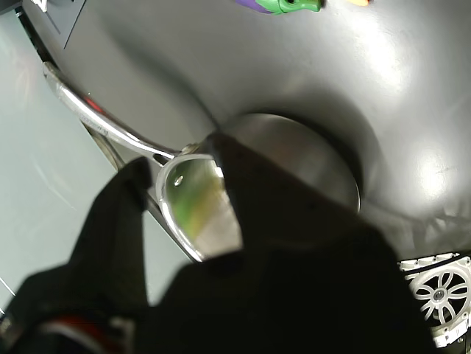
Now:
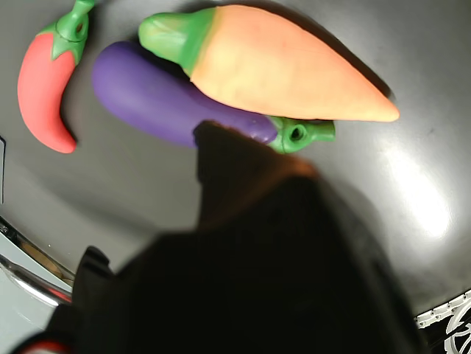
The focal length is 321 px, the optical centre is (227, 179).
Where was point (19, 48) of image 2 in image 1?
out of view
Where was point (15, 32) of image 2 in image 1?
out of view
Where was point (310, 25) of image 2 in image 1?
out of view
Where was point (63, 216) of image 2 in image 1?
[109, 61]
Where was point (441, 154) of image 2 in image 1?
[413, 57]
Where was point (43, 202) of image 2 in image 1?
[98, 47]
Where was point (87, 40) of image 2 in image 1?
out of view
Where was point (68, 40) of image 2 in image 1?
out of view
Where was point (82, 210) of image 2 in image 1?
[127, 55]
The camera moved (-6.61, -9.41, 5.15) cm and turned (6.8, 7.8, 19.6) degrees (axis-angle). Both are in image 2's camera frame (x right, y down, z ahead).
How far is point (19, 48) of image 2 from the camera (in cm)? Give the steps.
Match in image 1: out of view, so can't triangulate
Estimated depth ≈ 19.7 cm
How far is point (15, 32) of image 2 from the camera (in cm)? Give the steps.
Match in image 1: out of view, so can't triangulate
Estimated depth ≈ 18.6 cm
